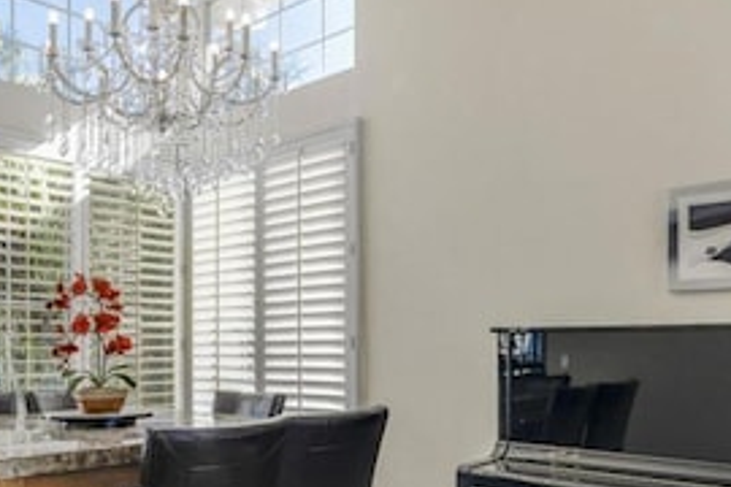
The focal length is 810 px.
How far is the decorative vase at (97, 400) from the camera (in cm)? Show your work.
Edges: (73, 400), (127, 399)
Real size ≈ 21.3 cm
Size in the image = √((127 - 73)² + (400 - 399)²) = 54 px
Depth = focal length · real size / size in the image = 810 · 21.3 / 54 = 319.5 cm
